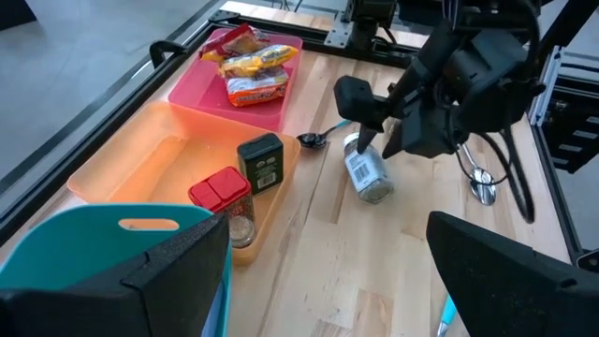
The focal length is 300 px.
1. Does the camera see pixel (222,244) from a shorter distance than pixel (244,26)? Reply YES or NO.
YES
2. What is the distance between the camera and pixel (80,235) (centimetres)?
30.1cm
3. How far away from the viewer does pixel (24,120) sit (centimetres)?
180.0cm
